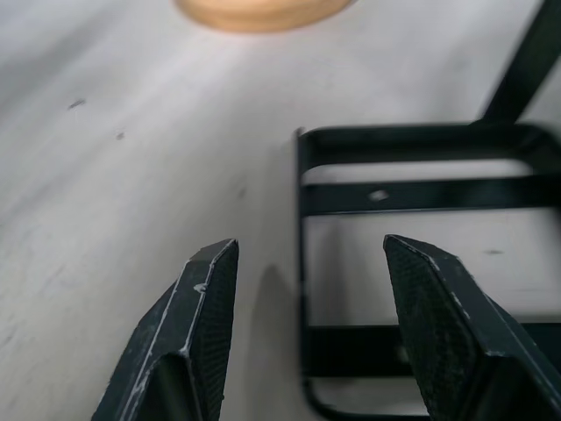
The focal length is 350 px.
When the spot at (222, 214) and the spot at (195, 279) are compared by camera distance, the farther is the spot at (222, 214).
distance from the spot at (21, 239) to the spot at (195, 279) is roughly 10.4 cm
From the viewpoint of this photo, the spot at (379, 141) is 14.3 cm away.
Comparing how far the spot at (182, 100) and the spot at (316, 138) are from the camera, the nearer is the spot at (316, 138).
